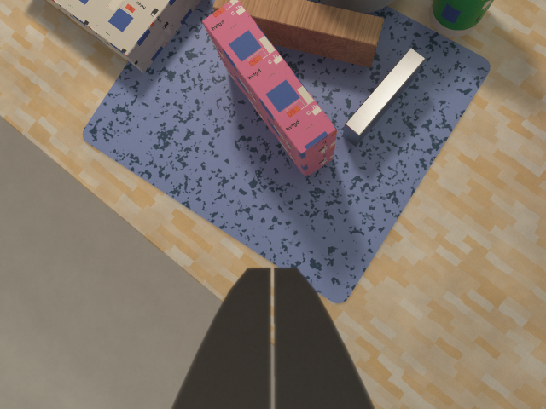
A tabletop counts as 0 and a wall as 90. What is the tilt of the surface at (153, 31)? 90 degrees
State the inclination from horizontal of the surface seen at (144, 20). 0 degrees
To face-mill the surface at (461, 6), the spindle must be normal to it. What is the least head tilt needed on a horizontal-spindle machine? 0 degrees
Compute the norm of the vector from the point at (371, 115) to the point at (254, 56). 13 cm
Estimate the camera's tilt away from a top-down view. 9 degrees
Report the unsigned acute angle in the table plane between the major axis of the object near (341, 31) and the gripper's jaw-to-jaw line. 17 degrees
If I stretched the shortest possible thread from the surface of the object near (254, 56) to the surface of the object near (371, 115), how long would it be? 2 cm
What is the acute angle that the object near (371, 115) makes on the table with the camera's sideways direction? 49 degrees
